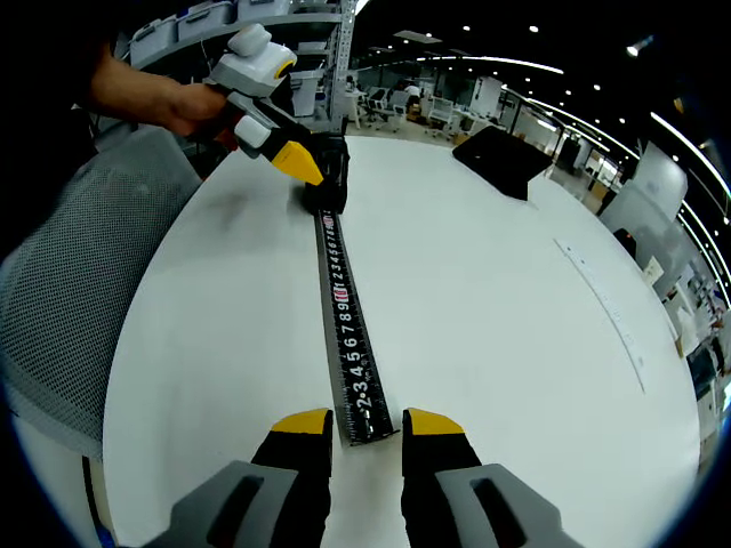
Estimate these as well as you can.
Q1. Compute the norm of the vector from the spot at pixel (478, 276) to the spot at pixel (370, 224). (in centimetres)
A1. 12.7 centimetres.

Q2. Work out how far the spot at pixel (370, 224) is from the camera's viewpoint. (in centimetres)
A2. 25.8 centimetres.

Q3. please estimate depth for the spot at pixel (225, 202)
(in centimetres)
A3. 26.8 centimetres.

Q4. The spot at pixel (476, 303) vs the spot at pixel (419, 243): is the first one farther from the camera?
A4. No.

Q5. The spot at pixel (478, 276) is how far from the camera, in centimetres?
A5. 22.7 centimetres.

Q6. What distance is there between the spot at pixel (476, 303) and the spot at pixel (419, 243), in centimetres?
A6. 8.7 centimetres.

